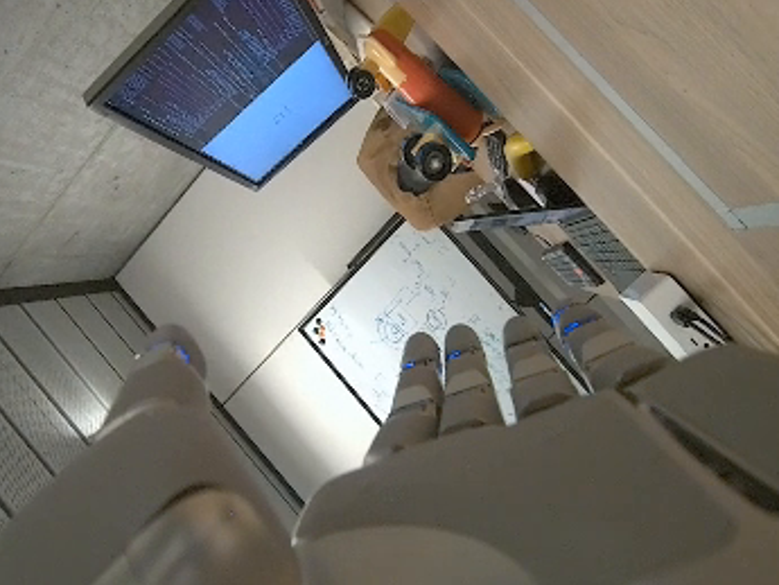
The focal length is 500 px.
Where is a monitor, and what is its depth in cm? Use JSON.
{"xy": [224, 84], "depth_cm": 94.8}
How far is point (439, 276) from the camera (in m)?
2.193
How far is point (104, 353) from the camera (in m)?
2.288
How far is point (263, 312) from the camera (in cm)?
262.4
